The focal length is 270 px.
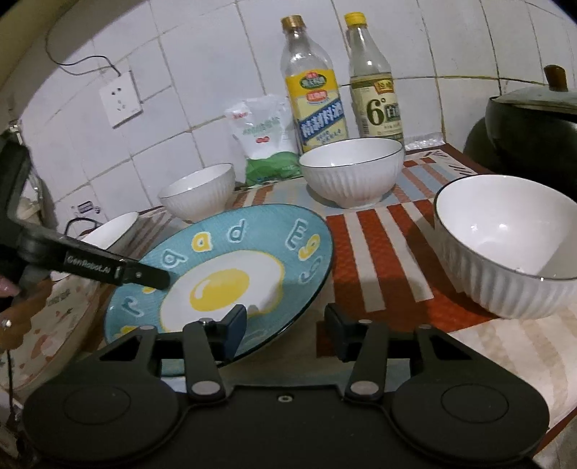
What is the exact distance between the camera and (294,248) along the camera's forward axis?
0.230 m

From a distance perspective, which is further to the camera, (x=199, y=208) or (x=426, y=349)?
(x=199, y=208)

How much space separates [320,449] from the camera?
0.040 metres

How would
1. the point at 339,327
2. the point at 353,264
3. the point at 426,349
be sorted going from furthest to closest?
the point at 353,264
the point at 339,327
the point at 426,349

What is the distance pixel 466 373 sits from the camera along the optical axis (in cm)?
5.4

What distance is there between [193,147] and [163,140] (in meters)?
0.068

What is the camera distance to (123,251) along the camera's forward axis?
36.1cm

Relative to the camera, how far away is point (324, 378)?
13.3cm

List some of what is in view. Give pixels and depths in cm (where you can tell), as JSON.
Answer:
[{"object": "bag", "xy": [265, 137], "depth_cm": 40.6}, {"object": "dark pot", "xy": [534, 126]}]

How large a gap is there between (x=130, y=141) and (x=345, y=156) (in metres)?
0.424

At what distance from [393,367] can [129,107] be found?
56.8cm

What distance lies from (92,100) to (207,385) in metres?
0.620

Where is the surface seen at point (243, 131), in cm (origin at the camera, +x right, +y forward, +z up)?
(-6.9, 42.0, 19.9)

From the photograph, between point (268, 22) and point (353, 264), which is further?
point (268, 22)

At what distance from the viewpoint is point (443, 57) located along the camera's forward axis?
31.5 centimetres

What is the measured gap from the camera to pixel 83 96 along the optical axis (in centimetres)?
38.6

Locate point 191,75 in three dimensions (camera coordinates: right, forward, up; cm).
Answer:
(-16.3, 37.9, 30.7)

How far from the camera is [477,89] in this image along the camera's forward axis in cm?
33.2
